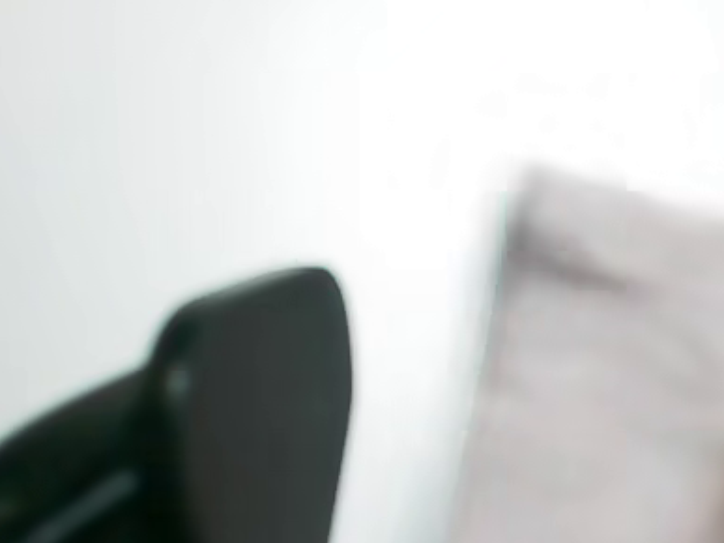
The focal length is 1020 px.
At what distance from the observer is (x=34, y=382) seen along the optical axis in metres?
0.148

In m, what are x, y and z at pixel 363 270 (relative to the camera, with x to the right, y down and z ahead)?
(0.001, 0.000, 0.152)

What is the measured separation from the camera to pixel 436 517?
14.2 cm

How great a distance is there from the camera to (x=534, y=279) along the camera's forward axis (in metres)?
0.152

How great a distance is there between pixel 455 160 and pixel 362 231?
1.8 centimetres

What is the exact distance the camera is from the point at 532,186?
15.6 cm

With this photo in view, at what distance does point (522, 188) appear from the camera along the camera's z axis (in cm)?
15.6

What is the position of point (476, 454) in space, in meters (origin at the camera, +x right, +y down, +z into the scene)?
(0.016, 0.026, 0.144)

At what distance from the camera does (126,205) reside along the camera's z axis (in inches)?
6.13

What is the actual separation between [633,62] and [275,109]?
5.5 cm

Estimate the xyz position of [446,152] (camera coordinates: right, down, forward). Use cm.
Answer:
(1.3, -1.8, 15.8)

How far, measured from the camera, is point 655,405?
14.6cm

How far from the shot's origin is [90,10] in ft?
0.540

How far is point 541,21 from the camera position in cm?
16.4
